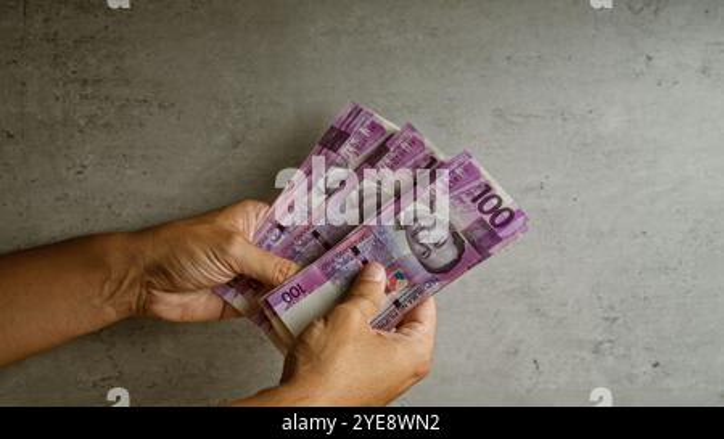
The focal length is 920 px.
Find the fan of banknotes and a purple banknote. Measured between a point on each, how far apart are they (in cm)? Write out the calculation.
Fan of banknotes: at (372, 235), depth ≈ 54.6 cm
Purple banknote: at (404, 253), depth ≈ 54.9 cm
Offset in the image plane ≈ 2.2 cm
Depth offset = 54.9 - 54.6 = 0.3 cm
Distance = √(offset in the image plane² + depth offset²) = √(2.2² + 0.3²) = 2.2 cm
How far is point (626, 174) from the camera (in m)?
0.614
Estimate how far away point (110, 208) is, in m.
0.606
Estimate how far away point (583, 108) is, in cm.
60.7
